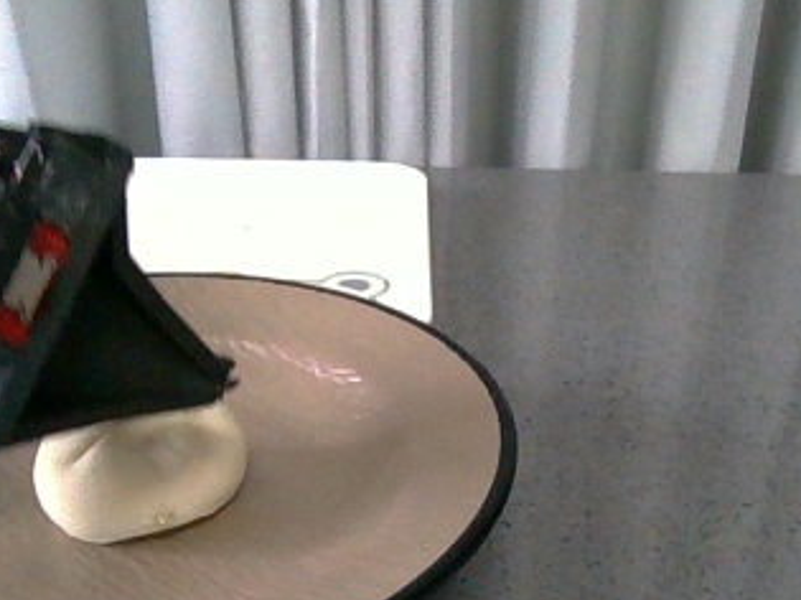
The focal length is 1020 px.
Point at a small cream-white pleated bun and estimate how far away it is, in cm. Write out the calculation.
Location: (148, 474)
Opposite edges: (39, 495), (246, 456)
Size in the image = sqrt((246 - 39)**2 + (495 - 456)**2) = 211 px
True size ~ 5.8 cm
Depth = focal length * true size / size in the image = 1020 * 5.8 / 211 = 28.0 cm
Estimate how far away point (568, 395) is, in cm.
42.0
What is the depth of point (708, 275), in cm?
54.2
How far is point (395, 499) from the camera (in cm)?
28.7
